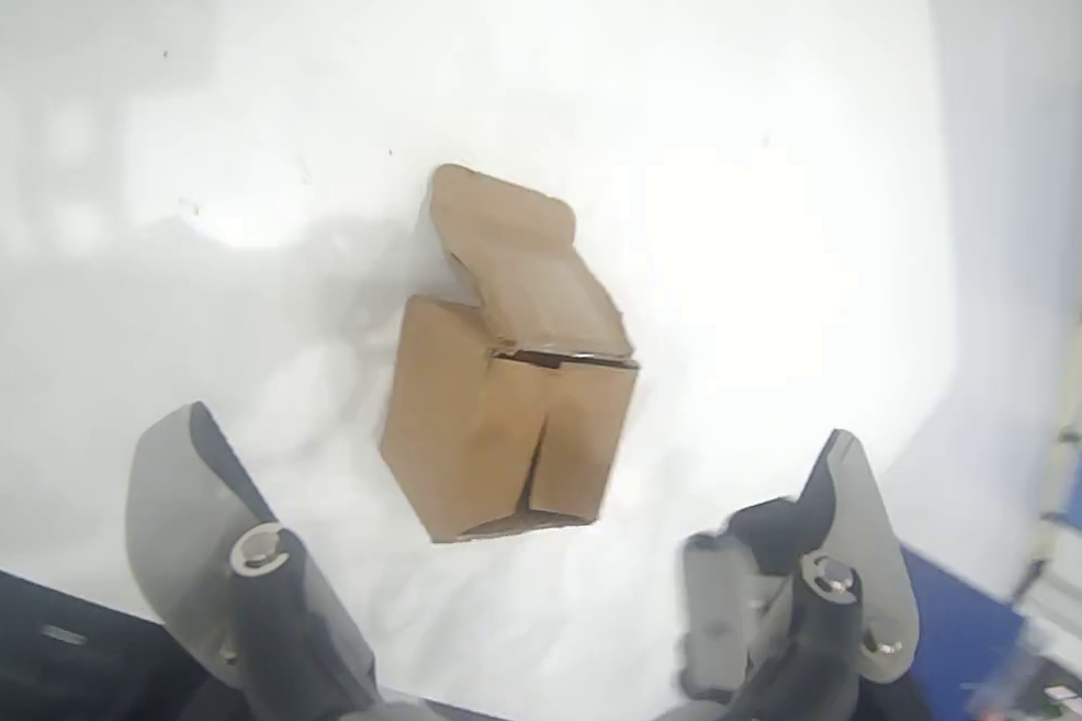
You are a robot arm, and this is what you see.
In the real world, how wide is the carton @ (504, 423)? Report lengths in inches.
4.2 in

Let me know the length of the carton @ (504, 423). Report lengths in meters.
0.167 m

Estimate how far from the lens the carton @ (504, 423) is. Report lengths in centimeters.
20.7 cm

